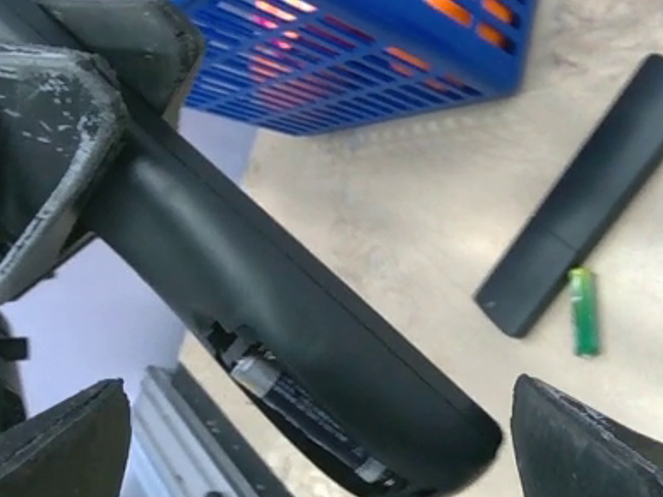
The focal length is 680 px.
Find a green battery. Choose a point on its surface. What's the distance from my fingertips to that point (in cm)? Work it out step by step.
Where the fingertips would meet: pixel (317, 393), depth ≈ 14.9 cm
Green battery: pixel (581, 280), depth ≈ 32.6 cm
Forward = object depth - fingertip depth = 32.6 - 14.9 = 17.7 cm
Right of the fingertips ≈ 12.6 cm
Down from the fingertips ≈ -3.3 cm
Total distance = sqrt(forward^2 + right^2 + down^2) = sqrt(17.7^2 + 12.6^2 + (-3.3)^2) = 22.0 cm
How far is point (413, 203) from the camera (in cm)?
44.4
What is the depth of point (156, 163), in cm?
13.8
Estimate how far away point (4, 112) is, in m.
0.136
